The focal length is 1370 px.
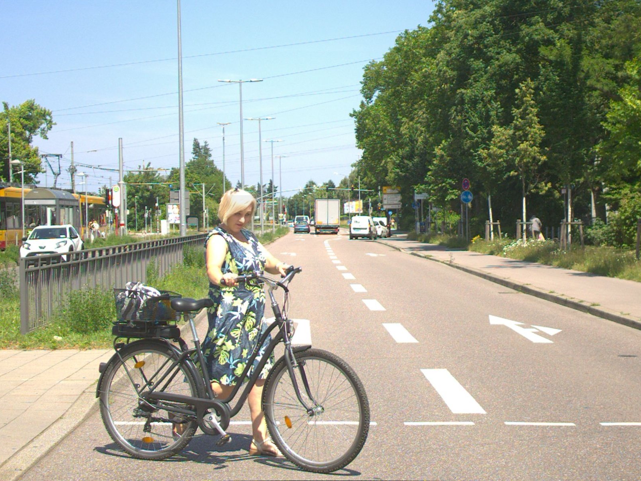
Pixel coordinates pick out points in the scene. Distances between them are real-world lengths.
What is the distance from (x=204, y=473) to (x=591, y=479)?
2281mm

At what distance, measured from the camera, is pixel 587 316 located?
21234 mm

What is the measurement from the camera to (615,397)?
11.5 m

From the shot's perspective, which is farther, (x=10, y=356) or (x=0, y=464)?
(x=10, y=356)

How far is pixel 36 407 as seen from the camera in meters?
10.3

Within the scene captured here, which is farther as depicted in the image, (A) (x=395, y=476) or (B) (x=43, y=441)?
(B) (x=43, y=441)

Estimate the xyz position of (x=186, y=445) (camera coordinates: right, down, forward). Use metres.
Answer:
(-0.81, 1.24, 8.36)

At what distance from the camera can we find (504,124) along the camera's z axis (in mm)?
58477

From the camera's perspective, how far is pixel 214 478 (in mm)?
8106

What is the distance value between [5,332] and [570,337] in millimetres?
7008

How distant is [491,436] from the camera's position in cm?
949

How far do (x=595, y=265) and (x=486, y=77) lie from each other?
1028 inches

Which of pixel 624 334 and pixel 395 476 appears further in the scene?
pixel 624 334

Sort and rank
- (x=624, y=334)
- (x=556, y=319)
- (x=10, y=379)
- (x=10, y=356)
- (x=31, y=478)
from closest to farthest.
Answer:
1. (x=31, y=478)
2. (x=10, y=379)
3. (x=10, y=356)
4. (x=624, y=334)
5. (x=556, y=319)

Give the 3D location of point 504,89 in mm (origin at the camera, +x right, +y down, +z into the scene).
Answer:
(7875, -6401, 58731)

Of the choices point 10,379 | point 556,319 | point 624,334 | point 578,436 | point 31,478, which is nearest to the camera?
point 31,478

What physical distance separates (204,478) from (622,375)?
6.25m

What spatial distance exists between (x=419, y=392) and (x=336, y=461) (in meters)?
4.00

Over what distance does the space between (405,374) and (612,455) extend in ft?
15.0

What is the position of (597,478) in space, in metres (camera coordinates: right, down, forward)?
(1.62, 1.38, 8.04)

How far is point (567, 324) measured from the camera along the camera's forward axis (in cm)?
1960

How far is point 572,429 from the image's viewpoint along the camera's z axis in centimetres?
988

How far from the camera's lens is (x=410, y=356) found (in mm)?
15069
